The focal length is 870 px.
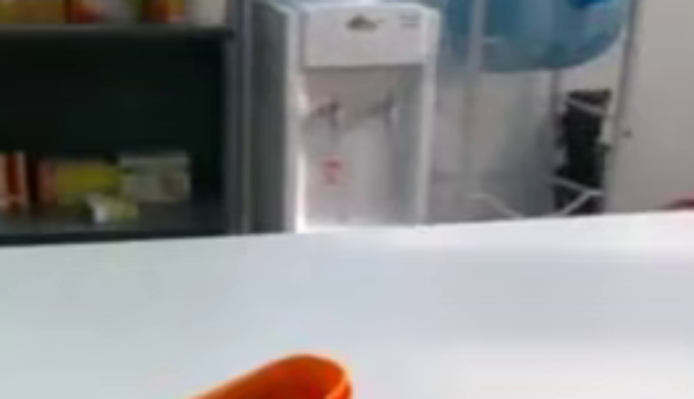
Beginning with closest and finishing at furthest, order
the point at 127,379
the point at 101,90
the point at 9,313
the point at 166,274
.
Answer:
the point at 127,379
the point at 9,313
the point at 166,274
the point at 101,90

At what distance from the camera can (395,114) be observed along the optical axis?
5.512 ft

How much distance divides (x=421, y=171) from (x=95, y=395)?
1.316m

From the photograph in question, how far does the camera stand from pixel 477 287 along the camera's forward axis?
1.982ft

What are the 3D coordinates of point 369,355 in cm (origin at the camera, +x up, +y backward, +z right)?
(-9.1, -50.5, 1.2)

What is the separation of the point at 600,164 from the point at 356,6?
0.728m

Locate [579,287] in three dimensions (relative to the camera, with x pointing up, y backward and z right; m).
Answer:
(-0.062, -0.613, 0.159)

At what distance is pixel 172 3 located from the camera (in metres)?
1.644

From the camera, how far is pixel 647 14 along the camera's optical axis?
216.5 centimetres

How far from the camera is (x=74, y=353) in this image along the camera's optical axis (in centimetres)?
48.9

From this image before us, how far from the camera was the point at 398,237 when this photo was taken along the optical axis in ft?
2.273

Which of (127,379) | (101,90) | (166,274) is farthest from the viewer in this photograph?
(101,90)

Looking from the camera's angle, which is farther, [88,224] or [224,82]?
[224,82]

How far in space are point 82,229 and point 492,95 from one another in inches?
39.89

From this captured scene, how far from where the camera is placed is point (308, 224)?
1.700m

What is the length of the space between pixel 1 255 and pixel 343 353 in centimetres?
28.4

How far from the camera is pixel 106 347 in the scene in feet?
1.624

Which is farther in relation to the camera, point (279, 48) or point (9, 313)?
point (279, 48)

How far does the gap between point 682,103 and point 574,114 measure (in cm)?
38.3

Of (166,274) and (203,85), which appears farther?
(203,85)

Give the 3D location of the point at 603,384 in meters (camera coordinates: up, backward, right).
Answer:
(-0.103, -0.486, 0.140)

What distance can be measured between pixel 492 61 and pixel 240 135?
1.783ft

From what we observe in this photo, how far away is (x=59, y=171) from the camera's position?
1.769 meters
